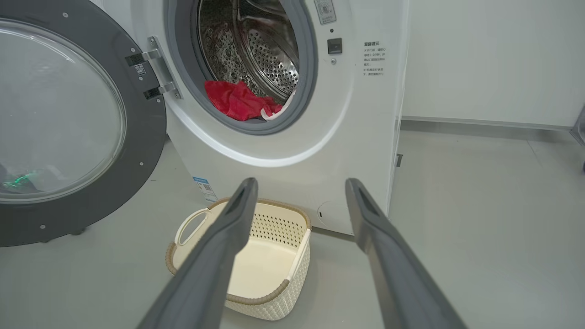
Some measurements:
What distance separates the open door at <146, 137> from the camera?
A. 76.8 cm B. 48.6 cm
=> B
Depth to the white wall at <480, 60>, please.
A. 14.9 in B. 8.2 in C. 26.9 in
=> C
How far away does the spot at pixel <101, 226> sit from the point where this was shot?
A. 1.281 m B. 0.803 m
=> B
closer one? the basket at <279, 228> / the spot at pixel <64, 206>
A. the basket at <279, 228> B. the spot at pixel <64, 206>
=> B
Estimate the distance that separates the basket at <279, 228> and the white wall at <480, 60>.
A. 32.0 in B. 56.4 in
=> A
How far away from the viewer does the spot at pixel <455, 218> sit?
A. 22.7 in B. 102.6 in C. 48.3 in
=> A
